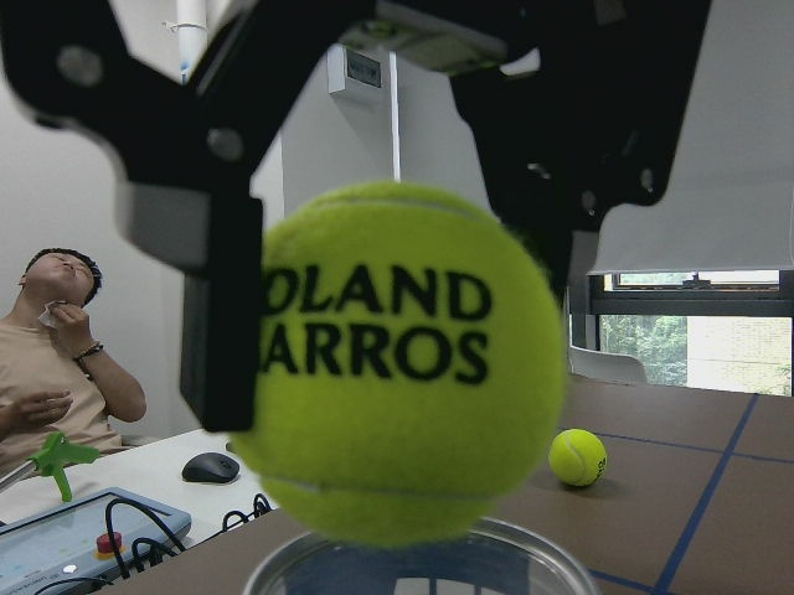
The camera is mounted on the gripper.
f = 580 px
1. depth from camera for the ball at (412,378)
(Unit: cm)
10.0 centimetres
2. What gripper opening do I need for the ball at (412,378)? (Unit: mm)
62 millimetres
